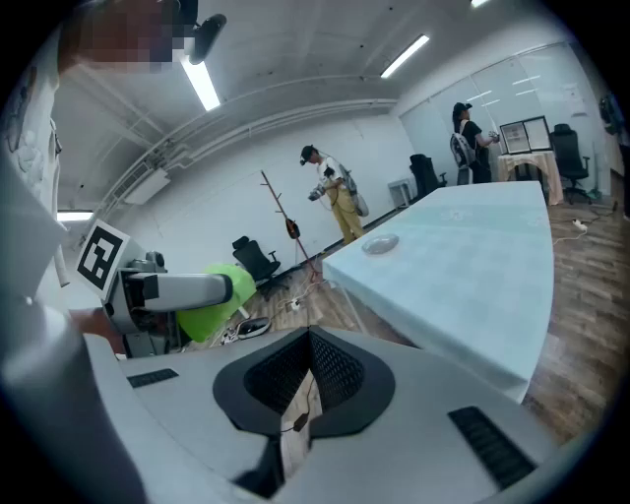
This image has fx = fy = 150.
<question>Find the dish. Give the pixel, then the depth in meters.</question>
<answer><381, 244>, 0.65 meters</answer>
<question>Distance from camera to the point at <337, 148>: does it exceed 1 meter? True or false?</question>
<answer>True</answer>
